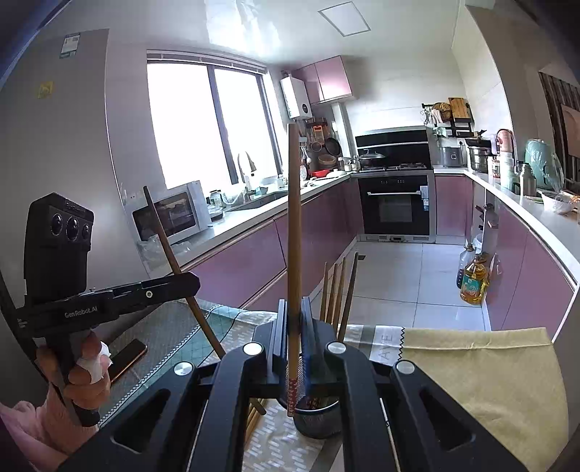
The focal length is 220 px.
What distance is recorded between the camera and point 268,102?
2054 millimetres

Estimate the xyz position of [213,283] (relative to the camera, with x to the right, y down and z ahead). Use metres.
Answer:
(-0.328, 0.134, 0.887)

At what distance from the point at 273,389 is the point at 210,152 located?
185.4 cm

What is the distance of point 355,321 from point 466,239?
58.58 inches

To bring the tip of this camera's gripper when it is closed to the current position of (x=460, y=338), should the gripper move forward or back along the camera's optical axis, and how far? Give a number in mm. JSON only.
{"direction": "forward", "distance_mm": 140}

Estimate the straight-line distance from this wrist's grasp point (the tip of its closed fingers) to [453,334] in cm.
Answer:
32.7

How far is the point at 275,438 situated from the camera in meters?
0.216

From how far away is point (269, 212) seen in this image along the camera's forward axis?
1.185 m

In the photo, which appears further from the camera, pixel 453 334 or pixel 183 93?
pixel 183 93

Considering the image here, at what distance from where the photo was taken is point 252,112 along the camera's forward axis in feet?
6.394

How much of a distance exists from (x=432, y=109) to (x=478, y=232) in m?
1.479

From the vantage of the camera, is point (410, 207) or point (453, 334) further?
point (410, 207)

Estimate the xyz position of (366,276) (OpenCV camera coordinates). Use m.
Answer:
(0.633, 0.211, 1.813)

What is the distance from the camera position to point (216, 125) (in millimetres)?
1598

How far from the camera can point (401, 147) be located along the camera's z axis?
207.0 cm

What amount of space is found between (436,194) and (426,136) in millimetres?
723

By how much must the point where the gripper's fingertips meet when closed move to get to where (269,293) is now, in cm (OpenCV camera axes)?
(-12.2, 19.5, 106.4)

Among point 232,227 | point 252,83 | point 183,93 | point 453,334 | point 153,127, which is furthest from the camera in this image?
point 252,83

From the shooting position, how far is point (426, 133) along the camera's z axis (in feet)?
6.153

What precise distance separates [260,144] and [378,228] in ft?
5.029

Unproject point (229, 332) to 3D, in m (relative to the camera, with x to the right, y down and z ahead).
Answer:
(-0.132, 0.172, 0.436)

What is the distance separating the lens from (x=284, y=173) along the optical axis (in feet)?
7.665

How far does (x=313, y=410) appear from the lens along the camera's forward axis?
0.557 ft

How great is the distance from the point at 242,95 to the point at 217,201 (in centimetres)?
122.8

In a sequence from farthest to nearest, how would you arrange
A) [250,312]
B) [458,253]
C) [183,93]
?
[458,253] → [183,93] → [250,312]

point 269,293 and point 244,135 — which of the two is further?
point 244,135

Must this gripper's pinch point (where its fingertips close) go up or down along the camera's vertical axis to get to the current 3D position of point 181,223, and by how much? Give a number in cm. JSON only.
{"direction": "up", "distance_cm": 16.1}
